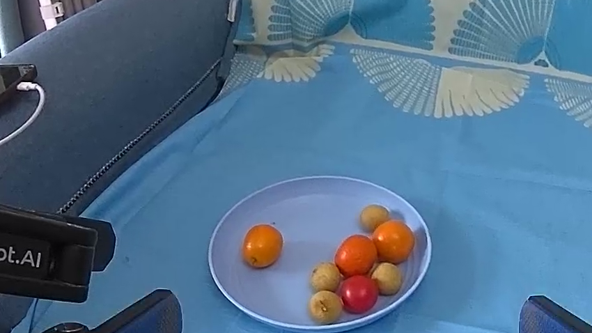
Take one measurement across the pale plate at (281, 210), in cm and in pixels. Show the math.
Real size ~ 19.7 cm
Opposite edges: (207, 255), (432, 255)
Size in pixels = 432 - 207 = 225 px
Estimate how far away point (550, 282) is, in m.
0.436
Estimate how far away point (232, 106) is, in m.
0.692
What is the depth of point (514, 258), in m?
0.463
